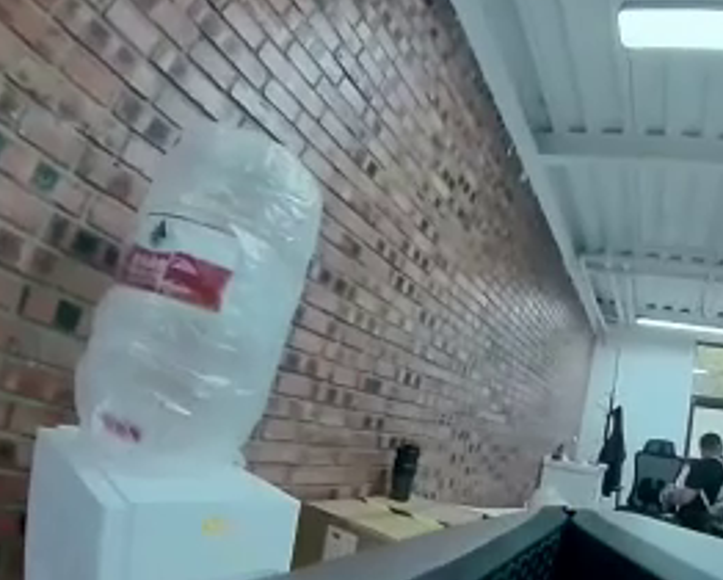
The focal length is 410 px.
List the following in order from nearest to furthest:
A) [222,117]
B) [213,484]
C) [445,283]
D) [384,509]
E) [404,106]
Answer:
[213,484] → [222,117] → [384,509] → [404,106] → [445,283]

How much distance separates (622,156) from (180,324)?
8.092 ft

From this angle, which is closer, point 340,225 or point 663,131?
point 340,225

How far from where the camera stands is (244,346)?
573 millimetres

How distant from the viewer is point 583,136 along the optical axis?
7.476 feet

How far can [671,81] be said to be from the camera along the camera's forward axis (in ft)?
5.382

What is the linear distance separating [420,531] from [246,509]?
2.099 ft

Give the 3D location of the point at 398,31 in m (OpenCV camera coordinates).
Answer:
(0.060, -0.822, 1.278)

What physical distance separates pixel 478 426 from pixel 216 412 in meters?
1.792

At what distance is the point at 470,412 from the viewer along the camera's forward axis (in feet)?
6.498

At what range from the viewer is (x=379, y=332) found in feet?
4.623

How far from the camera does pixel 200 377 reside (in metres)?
0.535

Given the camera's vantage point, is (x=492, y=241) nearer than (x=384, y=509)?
No

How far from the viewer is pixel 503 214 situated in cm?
206.3

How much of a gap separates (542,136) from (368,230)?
1.774 meters

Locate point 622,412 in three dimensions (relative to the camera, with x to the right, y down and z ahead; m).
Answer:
(2.716, 1.373, 3.773)

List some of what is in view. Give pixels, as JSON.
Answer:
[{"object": "dispenser", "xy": [128, 545]}]

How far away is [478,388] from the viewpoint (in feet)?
6.650
